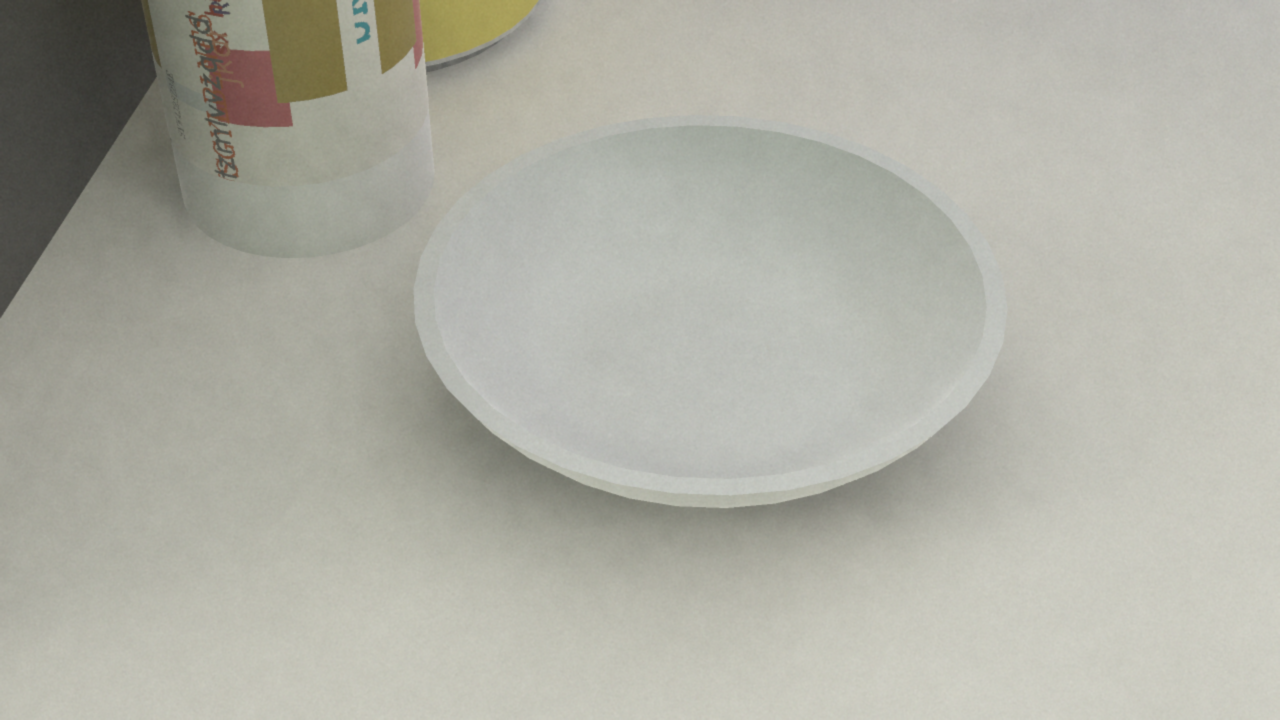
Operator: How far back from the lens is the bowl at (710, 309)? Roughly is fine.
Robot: roughly 292 mm
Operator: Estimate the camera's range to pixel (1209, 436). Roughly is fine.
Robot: roughly 277 mm
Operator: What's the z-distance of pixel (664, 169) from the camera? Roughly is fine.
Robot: roughly 304 mm
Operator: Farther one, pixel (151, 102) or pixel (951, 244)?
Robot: pixel (151, 102)
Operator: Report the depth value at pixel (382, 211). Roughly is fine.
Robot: roughly 310 mm
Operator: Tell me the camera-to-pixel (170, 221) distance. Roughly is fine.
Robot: roughly 316 mm
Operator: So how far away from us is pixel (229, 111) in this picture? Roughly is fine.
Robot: roughly 290 mm
